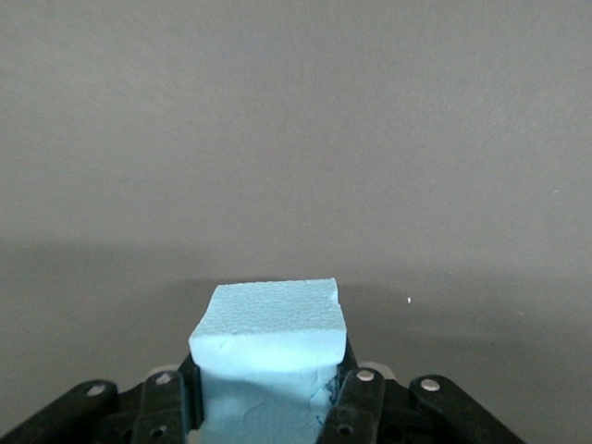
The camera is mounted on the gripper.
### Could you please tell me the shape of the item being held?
Rectangular block

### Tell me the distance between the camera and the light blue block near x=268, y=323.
It's roughly 13.8 centimetres from the lens.

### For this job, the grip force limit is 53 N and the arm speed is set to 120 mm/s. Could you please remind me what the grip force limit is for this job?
The grip force limit is 53 N.

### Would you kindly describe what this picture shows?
A black gripper holds a light blue block in front of a plain grey surface.

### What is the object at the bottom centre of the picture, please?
A light blue block

